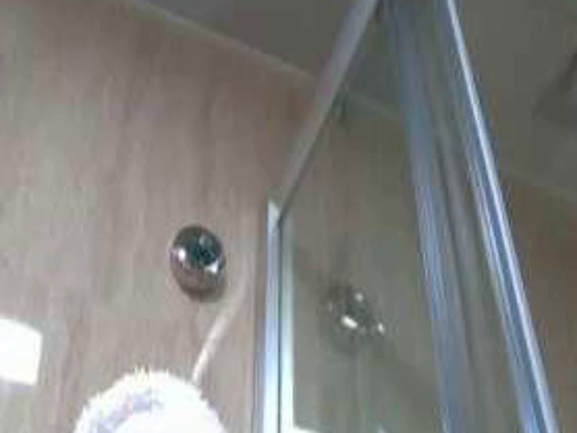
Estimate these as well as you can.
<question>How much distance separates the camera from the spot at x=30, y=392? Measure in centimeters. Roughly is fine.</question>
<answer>86cm</answer>
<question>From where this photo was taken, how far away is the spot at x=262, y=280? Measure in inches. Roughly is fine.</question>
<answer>44in</answer>
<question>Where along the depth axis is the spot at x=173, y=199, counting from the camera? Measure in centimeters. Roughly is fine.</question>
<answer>116cm</answer>
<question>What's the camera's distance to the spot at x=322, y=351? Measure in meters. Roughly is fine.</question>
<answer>1.06m</answer>
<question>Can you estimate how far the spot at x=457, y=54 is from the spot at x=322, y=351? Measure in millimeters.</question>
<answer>427mm</answer>
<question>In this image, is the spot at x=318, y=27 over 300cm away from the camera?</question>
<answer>no</answer>
